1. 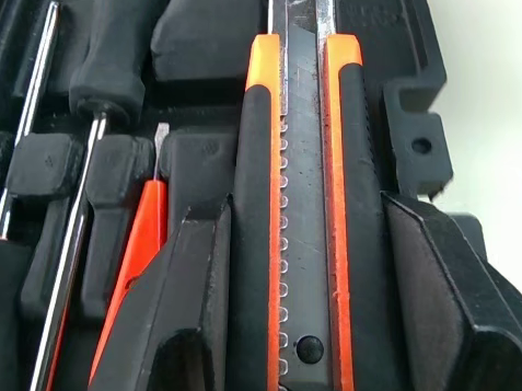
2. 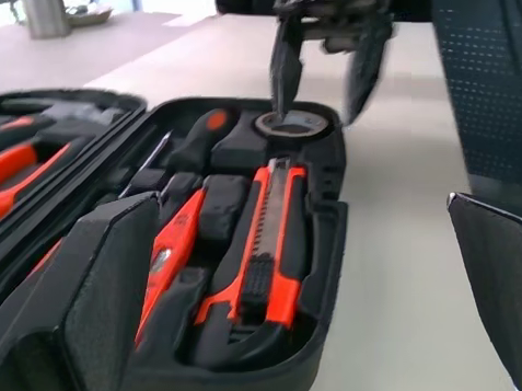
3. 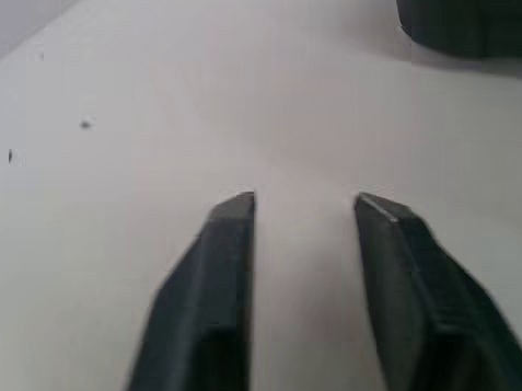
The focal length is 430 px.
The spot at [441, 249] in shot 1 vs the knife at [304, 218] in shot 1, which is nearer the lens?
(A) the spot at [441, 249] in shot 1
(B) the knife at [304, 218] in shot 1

A

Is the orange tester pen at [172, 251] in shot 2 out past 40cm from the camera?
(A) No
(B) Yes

A

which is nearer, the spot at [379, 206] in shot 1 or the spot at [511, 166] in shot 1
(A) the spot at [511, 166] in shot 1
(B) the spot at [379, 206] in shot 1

B

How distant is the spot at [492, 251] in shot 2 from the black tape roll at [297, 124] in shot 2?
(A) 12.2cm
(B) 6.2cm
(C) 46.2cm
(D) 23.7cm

D

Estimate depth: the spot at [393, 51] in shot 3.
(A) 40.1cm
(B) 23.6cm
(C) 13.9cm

C

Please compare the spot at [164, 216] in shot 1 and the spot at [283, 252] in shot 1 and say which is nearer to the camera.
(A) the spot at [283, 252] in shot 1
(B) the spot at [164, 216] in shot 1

A

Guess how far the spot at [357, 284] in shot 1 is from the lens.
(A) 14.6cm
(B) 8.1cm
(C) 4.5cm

B

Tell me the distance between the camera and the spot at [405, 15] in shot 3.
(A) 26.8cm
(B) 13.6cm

B

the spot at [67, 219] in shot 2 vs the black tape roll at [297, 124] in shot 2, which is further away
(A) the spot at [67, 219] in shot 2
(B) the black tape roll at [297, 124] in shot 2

B

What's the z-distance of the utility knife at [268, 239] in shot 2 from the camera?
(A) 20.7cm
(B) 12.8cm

A

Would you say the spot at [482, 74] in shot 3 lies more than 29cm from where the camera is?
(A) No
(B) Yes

A

